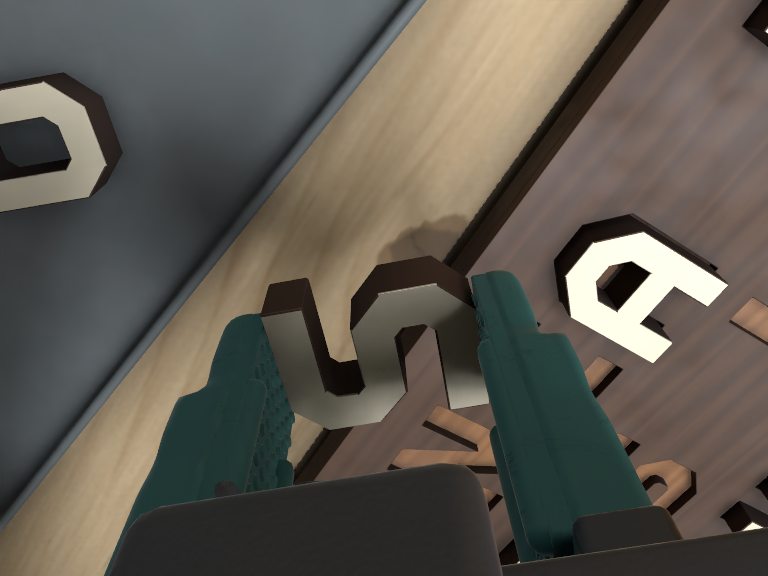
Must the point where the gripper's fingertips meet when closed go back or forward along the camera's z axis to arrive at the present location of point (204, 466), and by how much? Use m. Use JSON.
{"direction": "back", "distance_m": 0.050}

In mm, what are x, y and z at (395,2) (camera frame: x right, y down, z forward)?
(3, -84, 189)

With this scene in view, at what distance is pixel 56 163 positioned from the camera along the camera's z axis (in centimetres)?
20.6

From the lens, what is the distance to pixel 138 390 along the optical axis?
26.0 cm

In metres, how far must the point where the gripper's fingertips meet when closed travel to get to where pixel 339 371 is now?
0.015

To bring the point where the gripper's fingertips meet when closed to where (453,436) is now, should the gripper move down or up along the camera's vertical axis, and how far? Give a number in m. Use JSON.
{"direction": "down", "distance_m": 0.045}

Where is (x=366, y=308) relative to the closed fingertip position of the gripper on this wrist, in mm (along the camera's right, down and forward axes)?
(-3, -8, -14)

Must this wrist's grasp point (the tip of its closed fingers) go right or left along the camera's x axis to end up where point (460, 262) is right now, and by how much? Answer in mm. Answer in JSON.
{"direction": "right", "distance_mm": 28}

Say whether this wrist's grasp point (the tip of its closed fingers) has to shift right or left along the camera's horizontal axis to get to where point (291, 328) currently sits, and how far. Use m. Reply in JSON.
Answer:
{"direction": "left", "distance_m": 0.020}

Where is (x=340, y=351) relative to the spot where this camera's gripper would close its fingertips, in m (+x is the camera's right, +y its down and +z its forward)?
(-0.016, 0.012, 0.095)

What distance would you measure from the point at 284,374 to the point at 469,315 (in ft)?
0.149

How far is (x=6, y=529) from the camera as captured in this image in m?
0.296

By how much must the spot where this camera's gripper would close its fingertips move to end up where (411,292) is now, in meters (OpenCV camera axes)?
(0.007, -0.012, -0.016)

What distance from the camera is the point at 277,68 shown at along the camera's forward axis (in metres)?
0.198

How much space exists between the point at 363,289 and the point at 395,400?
0.028 meters

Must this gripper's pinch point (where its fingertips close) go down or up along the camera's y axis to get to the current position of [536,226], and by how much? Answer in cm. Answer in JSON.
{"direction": "up", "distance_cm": 3.3}

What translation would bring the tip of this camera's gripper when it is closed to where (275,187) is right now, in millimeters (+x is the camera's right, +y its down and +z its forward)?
(-34, -45, 49)

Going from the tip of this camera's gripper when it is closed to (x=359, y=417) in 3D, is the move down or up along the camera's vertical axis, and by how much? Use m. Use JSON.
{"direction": "down", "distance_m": 0.019}

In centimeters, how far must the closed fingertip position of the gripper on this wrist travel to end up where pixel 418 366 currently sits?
7.7
